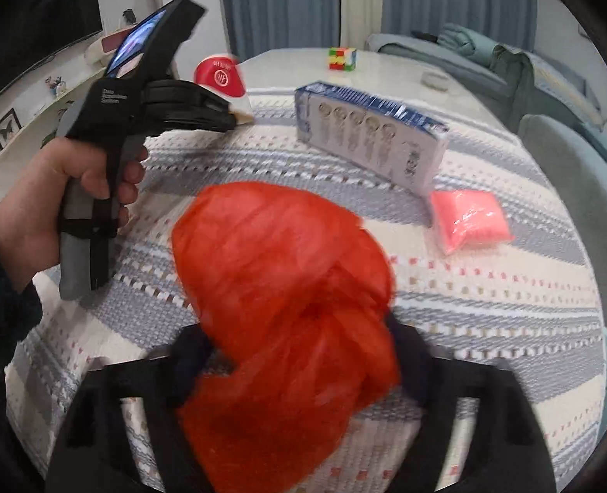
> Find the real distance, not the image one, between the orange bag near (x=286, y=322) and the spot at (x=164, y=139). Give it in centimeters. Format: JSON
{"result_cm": 30.7}
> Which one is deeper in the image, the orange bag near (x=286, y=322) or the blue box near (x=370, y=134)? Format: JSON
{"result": "blue box"}
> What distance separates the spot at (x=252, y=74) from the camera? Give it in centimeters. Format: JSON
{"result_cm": 45.2}
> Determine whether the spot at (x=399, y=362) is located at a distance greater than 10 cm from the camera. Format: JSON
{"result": false}
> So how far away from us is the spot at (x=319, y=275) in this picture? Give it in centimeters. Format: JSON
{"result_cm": 6.8}
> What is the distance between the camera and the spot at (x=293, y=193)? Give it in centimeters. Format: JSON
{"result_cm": 7.7}
